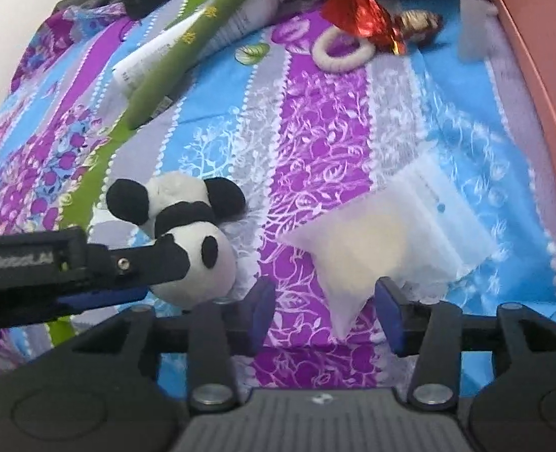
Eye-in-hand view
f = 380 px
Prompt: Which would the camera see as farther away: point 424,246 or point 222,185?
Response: Point 222,185 is further away.

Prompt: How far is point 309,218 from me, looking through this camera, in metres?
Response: Roughly 0.247 meters.

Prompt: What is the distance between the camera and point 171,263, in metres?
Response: The camera is 0.188 meters from point 171,263.

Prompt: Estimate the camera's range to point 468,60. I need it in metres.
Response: 0.275 meters from the camera.

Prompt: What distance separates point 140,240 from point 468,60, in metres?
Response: About 0.320 meters.

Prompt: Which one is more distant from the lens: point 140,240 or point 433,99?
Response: The more distant is point 140,240.

